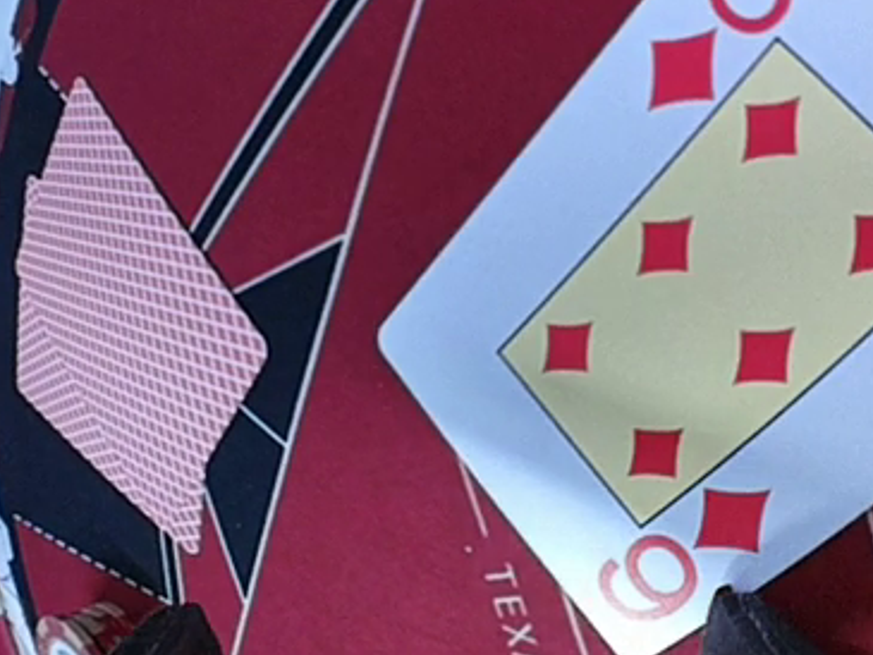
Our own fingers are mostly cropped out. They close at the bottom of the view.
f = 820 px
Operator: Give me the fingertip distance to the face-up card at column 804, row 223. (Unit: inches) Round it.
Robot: 3
